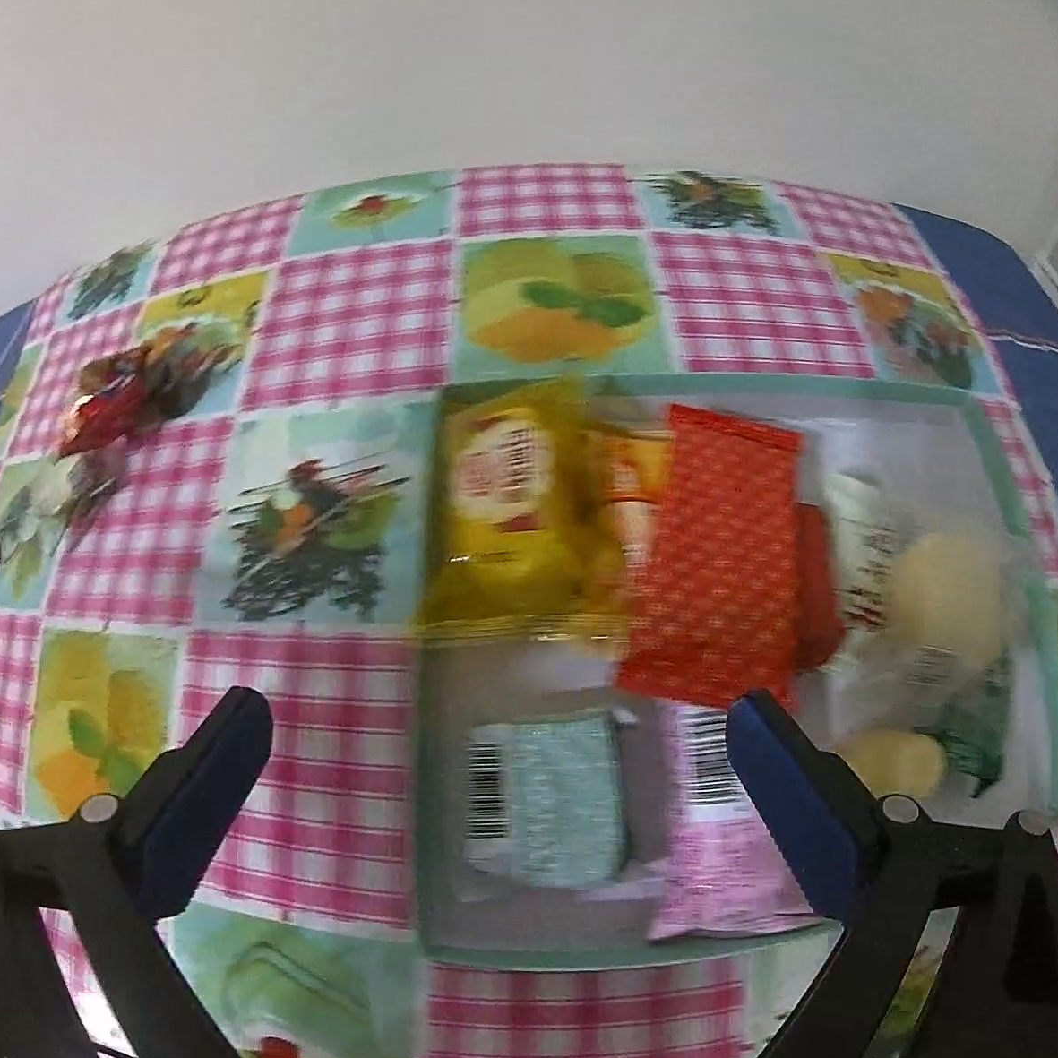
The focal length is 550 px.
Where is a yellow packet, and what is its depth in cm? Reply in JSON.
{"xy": [516, 543], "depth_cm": 17.0}
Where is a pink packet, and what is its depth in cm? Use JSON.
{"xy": [730, 883], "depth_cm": 13.8}
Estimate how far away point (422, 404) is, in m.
0.27
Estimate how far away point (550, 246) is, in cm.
30.7
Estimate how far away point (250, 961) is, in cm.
16.2
